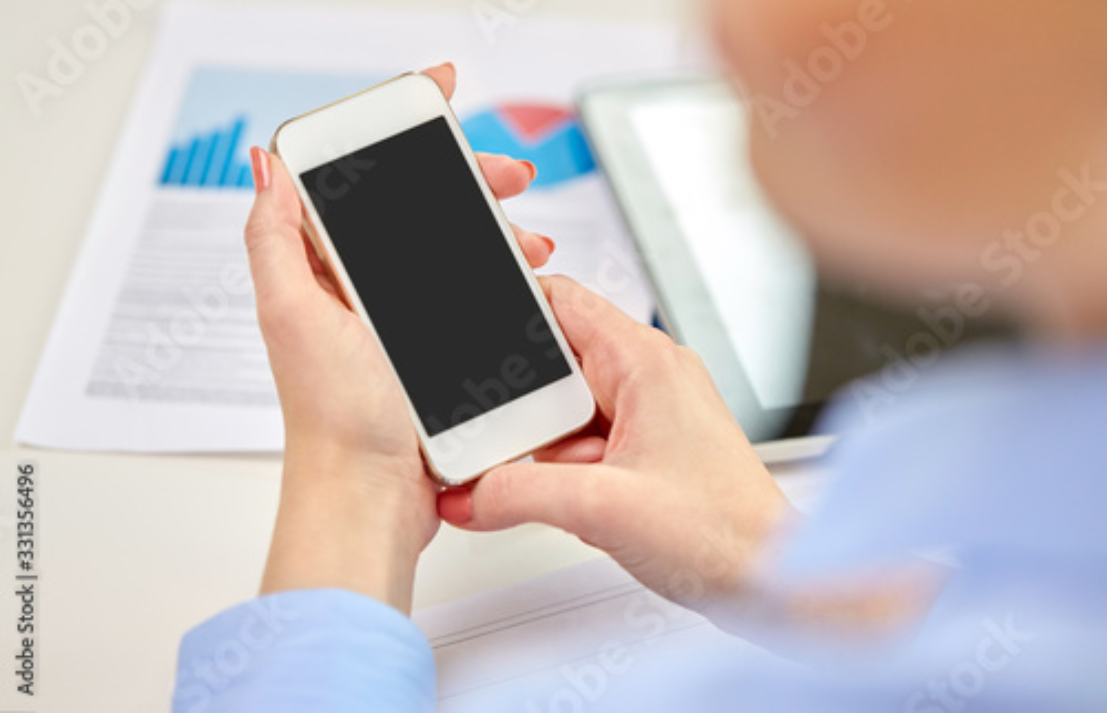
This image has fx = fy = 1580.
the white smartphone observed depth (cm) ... 52.3
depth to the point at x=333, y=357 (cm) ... 49.2
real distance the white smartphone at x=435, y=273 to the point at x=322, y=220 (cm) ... 4.1
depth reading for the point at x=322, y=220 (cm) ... 51.9
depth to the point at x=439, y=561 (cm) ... 52.9
